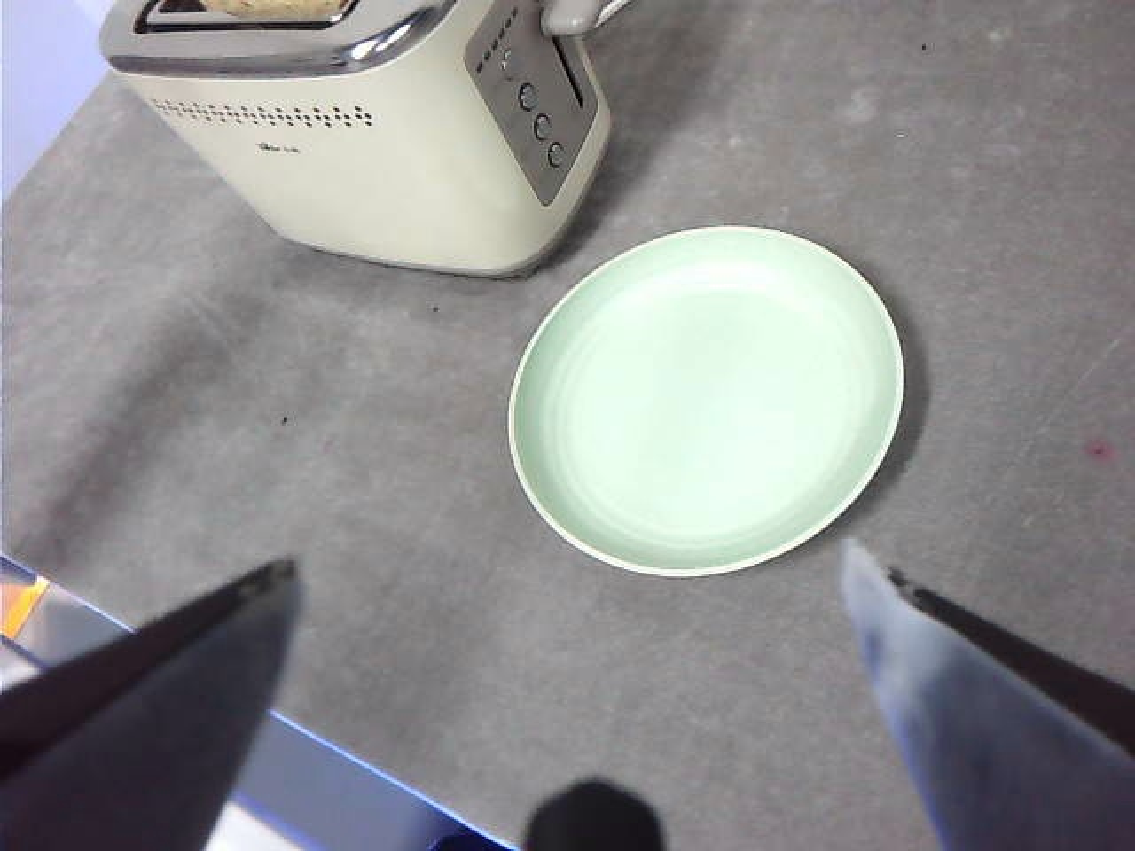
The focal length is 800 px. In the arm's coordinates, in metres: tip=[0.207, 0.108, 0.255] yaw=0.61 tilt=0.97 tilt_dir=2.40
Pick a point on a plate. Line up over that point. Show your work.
Plate: at (706, 399)
Going straight down, the gripper lands at: (754, 788)
Error right in the image ≈ -0.001 m
Error up in the image ≈ 0.181 m
Image right, in the arm's axes = (cos(yaw), sin(yaw)) = (cos(0.61), sin(0.61)) = (0.820, 0.573)
Image up, in the arm's axes = (-sin(yaw), cos(yaw)) = (-0.573, 0.820)
Move = error right × image right + error up × image up = -0.001 × (0.820, 0.573) + 0.181 × (-0.573, 0.820) = (-0.105, 0.148) m
Goal = tip + move = (0.207, 0.108) + (-0.105, 0.148) = (0.102, 0.256) m
Distance to move = √((-0.105)² + 0.148²) = 0.181 m
Lined up before moving (within 0.02 m)? 0.181 ≥ 0.02, so no
